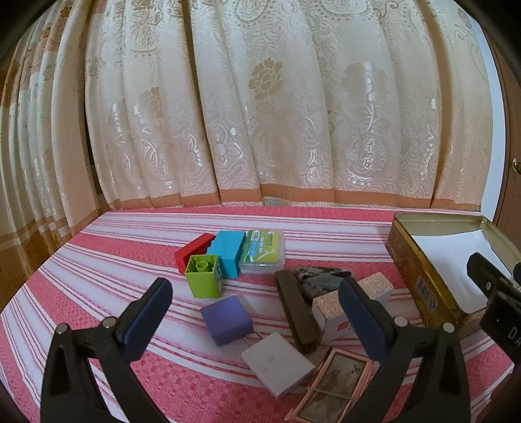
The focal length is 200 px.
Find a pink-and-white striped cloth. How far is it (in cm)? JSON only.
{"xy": [198, 381], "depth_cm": 12.2}
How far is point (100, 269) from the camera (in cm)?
25.5
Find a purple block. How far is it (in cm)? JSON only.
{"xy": [228, 322], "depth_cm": 16.0}
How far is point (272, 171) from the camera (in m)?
0.409
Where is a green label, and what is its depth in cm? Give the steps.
Location: (261, 244)
Edges: (244, 245), (278, 247)
Size in the image = √((278 − 244)² + (247 − 245)²) = 34 px
Real size ≈ 4.3 cm
Depth = focal length × real size / size in the image = 200 × 4.3 / 34 = 25.3 cm
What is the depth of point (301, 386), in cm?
11.4
